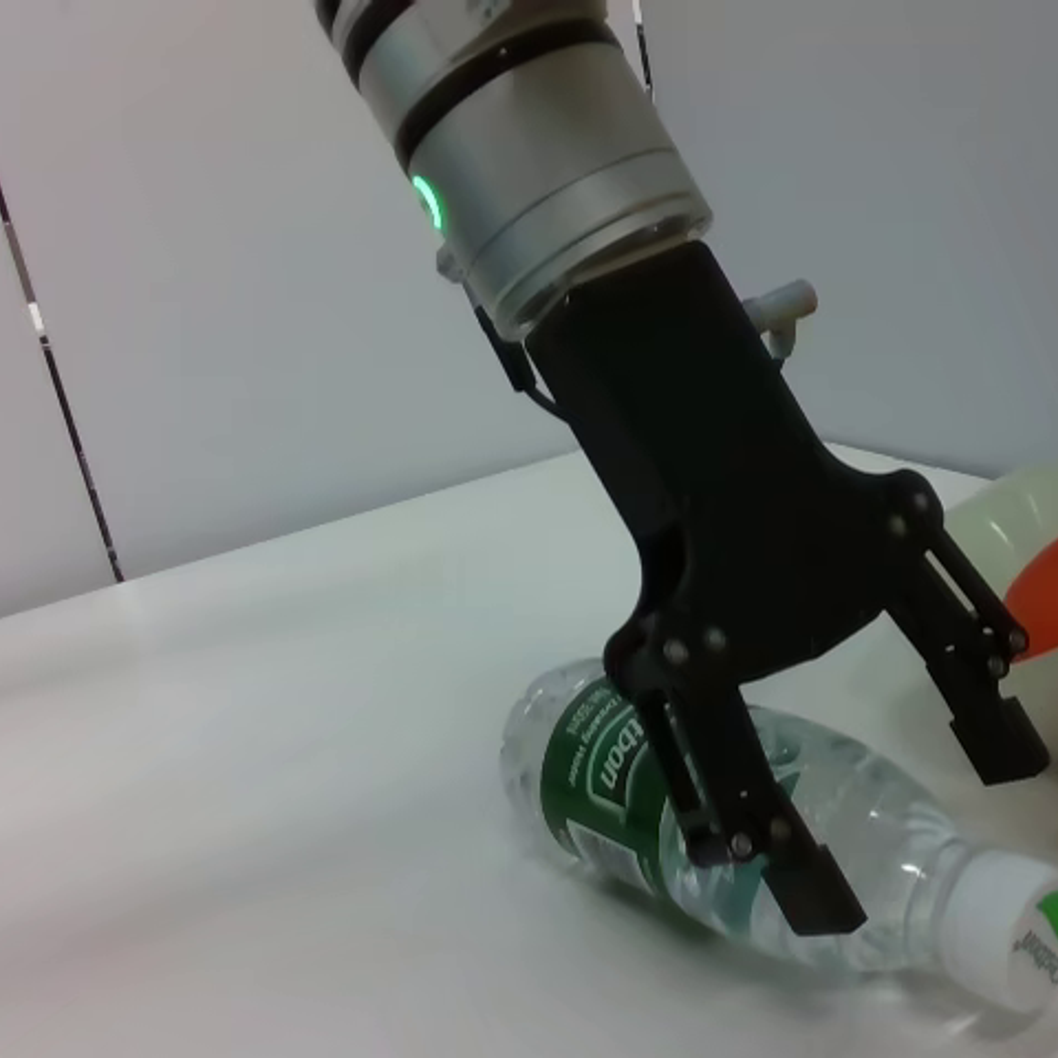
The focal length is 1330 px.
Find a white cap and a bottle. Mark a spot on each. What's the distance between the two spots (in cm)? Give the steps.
White cap: pixel (1010, 913), depth ≈ 28.8 cm
Bottle: pixel (966, 913), depth ≈ 29.4 cm
Offset across the image ≈ 0.8 cm
Depth offset = 29.4 - 28.8 = 0.6 cm
Total distance = √(offset across the image² + depth offset²) = √(0.8² + 0.6²) = 1.0 cm
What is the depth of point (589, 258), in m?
0.262
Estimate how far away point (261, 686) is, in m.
0.598
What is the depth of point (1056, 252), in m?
0.621
